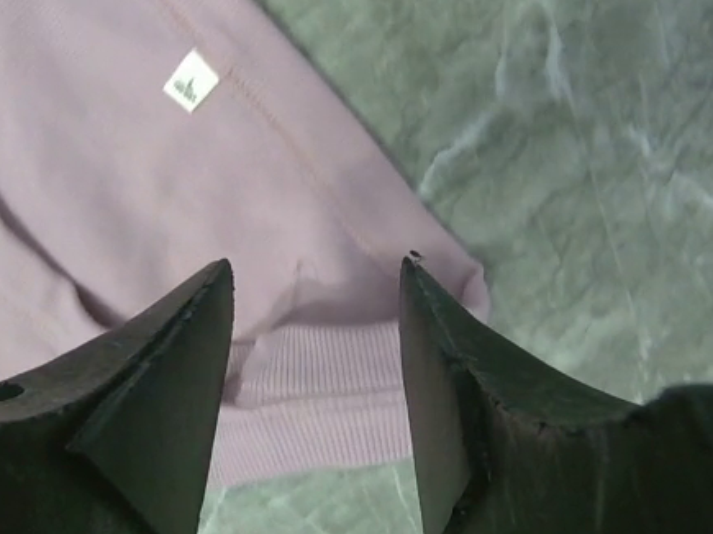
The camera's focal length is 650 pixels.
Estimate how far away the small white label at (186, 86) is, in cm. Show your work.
Real size ≈ 1.5 cm
Edge pixels: (176, 100), (207, 62)
Size in the image = √((207 − 176)² + (100 − 62)²) = 49 px
Depth = focal length × real size ÷ size in the image = 650 × 1.5 ÷ 49 = 19.9 cm
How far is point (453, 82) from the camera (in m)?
0.19
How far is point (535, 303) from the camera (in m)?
0.20
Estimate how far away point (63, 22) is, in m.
0.20
